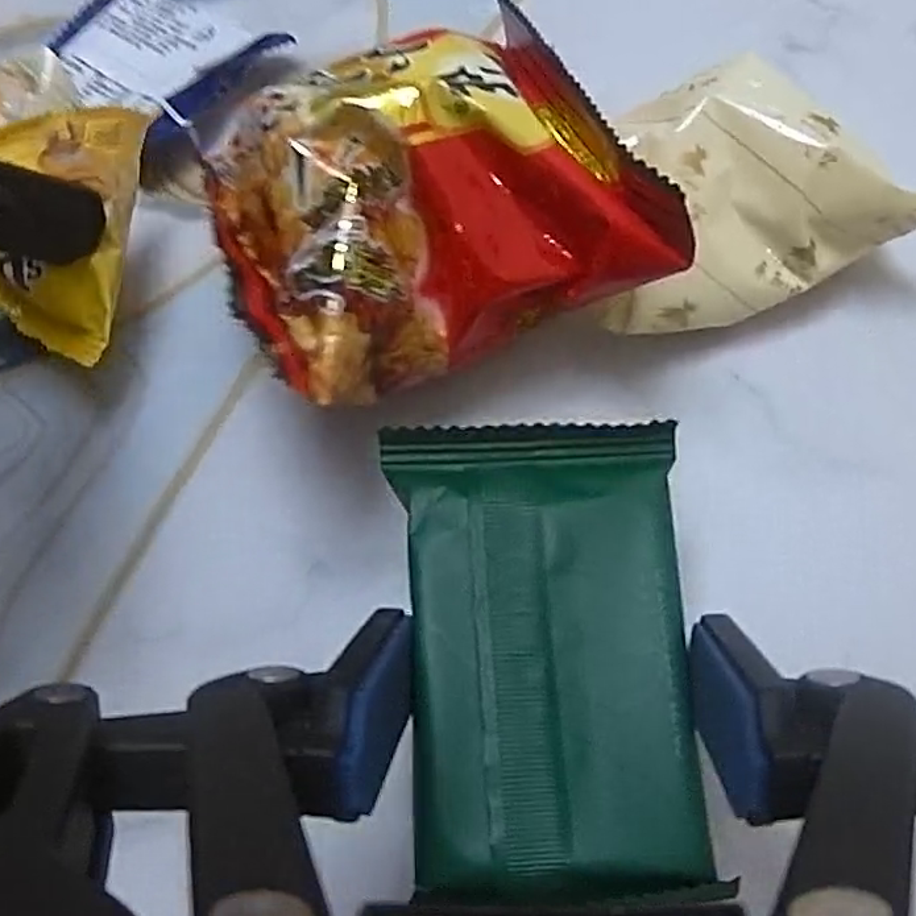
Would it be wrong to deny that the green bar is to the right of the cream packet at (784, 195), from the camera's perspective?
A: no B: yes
A
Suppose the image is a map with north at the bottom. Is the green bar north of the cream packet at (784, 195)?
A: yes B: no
A
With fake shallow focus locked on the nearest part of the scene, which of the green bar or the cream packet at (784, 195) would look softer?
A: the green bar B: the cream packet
B
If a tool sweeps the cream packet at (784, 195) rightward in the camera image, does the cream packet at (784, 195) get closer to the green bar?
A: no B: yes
A
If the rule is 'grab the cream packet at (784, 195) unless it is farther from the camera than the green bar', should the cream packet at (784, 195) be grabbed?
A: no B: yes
A
